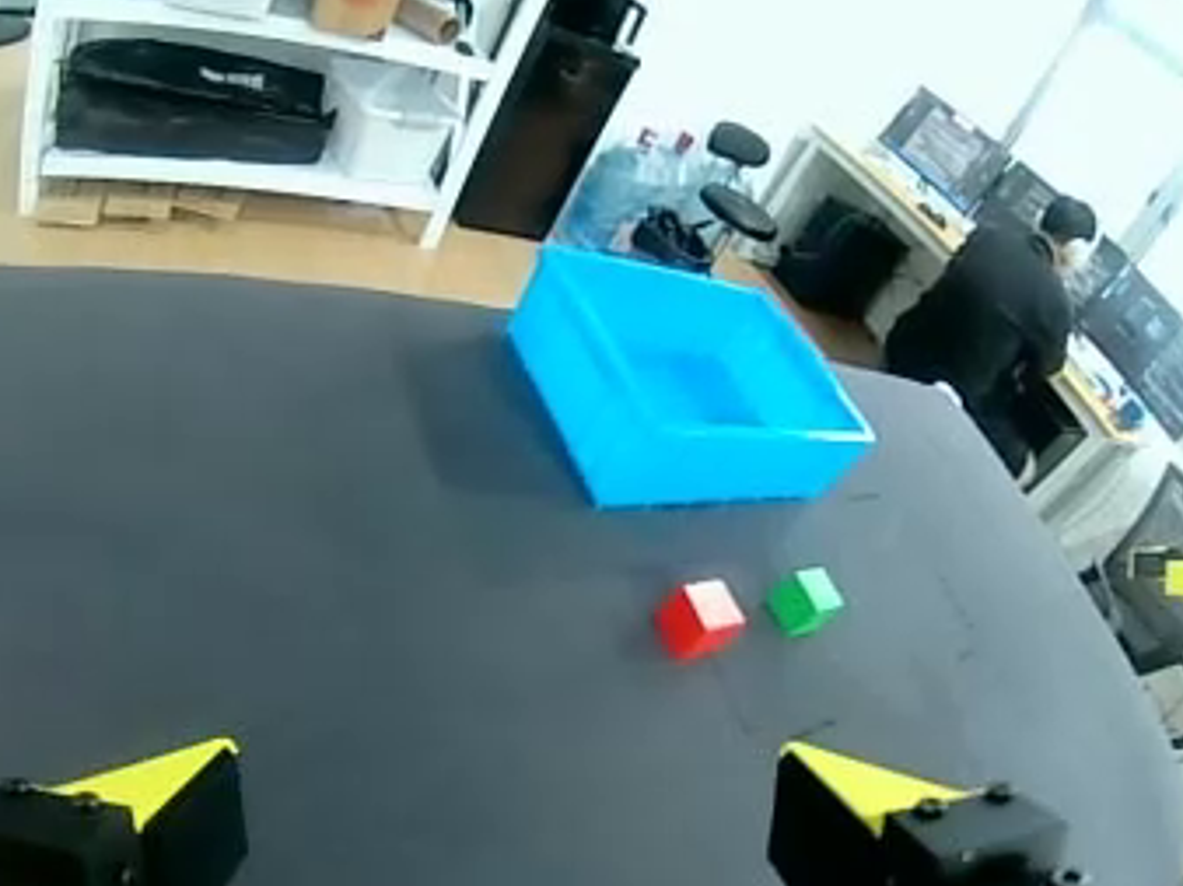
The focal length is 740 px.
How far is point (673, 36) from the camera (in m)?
2.016
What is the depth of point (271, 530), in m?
0.317
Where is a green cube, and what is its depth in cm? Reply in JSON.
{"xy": [803, 600], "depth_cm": 40.9}
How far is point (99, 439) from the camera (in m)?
0.305
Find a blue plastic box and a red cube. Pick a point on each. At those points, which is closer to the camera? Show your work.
Blue plastic box: at (687, 397), depth ≈ 54.0 cm
Red cube: at (701, 618), depth ≈ 35.9 cm
Depths: 35.9 < 54.0
Closer to the camera: red cube
